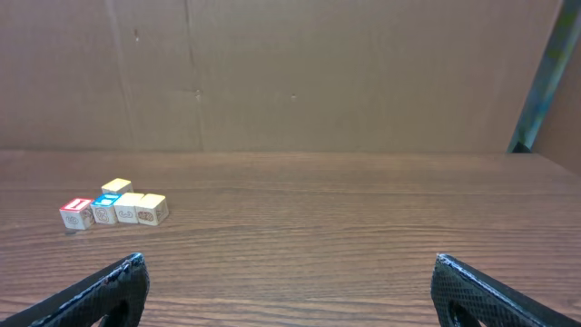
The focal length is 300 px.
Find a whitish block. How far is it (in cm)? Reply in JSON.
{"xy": [75, 212], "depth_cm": 38.4}
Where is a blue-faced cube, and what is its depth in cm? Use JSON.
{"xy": [103, 204], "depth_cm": 39.8}
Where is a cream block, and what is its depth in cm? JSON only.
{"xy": [152, 205], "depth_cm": 39.6}
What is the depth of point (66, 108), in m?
0.603
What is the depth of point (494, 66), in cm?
57.6
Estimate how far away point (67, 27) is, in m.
0.534
